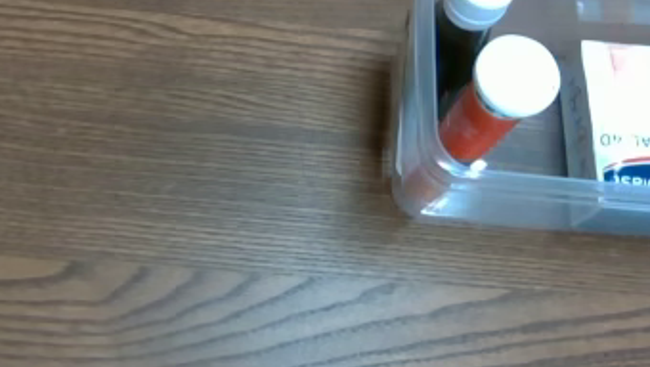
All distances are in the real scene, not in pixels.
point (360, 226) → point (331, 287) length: 0.041 m.
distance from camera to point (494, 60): 0.251 m.
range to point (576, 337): 0.365 m.
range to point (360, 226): 0.367 m.
